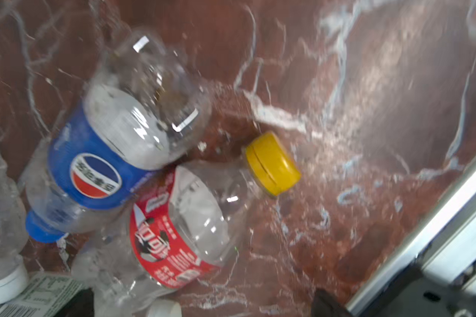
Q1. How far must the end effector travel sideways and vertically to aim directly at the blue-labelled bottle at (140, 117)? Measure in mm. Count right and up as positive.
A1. -29, 50

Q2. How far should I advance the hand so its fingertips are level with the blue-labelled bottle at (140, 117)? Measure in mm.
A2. 50

